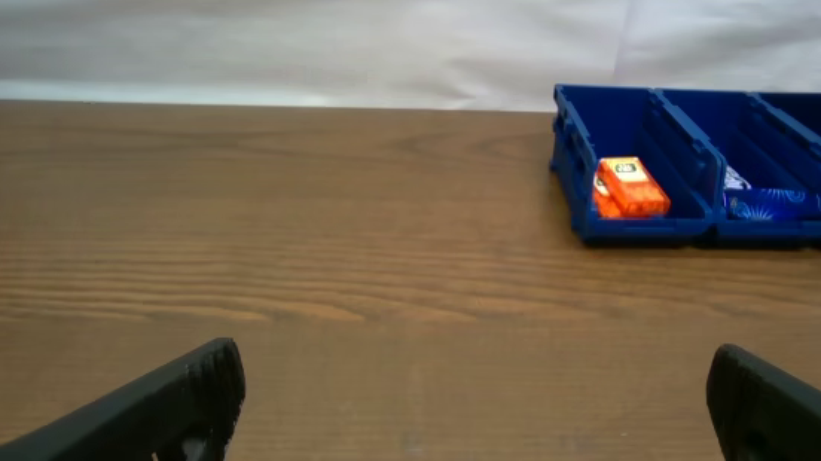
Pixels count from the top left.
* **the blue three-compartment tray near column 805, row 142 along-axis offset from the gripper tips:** 31.8 cm.
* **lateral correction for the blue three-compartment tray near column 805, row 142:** Right.
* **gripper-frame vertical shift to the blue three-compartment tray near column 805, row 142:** Down 6.3 cm.
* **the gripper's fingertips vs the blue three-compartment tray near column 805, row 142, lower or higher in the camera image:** Lower.
